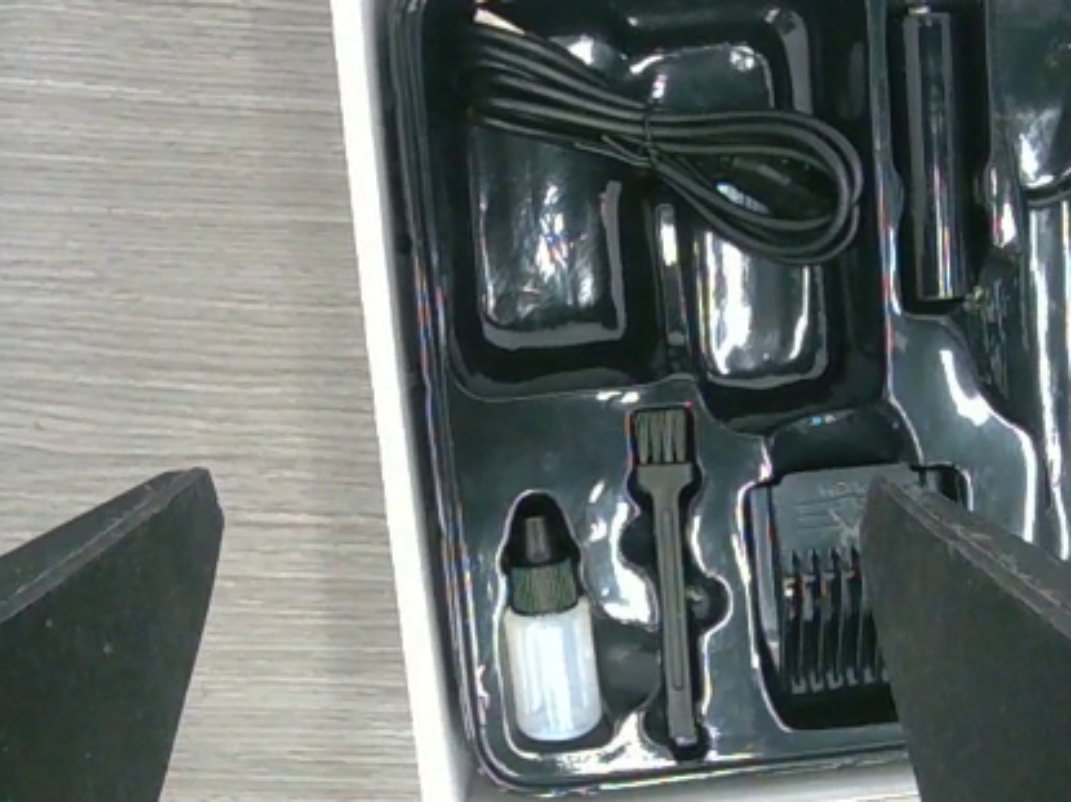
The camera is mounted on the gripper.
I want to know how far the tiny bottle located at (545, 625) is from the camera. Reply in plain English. The camera sees the tiny bottle located at (545, 625) at a depth of 25.9 cm.
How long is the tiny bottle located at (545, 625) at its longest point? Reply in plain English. The longest measurement of the tiny bottle located at (545, 625) is around 5.6 cm.
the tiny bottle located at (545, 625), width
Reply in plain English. Width-wise, the tiny bottle located at (545, 625) comes in at 2.0 cm.
